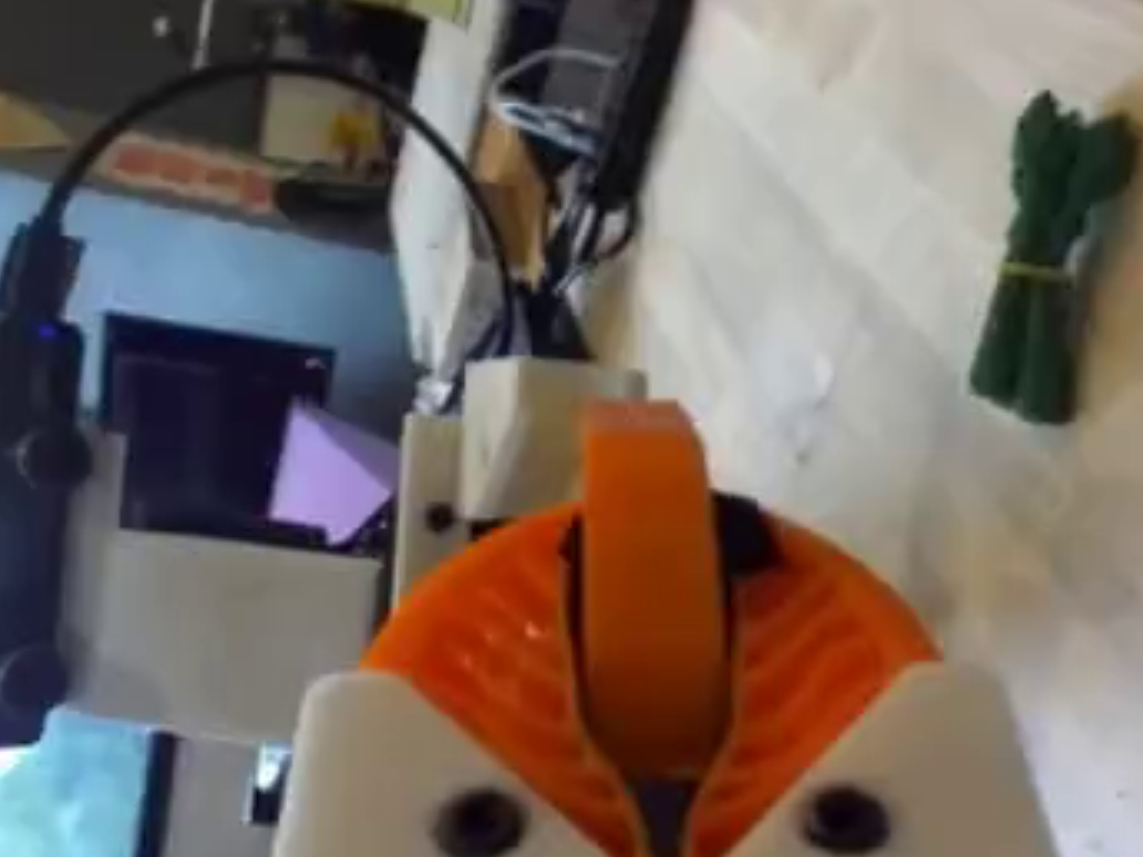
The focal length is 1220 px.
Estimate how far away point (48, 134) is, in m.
3.349
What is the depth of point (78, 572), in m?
0.353
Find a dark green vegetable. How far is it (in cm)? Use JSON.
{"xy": [1044, 244], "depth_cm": 38.3}
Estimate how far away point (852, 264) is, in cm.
54.4
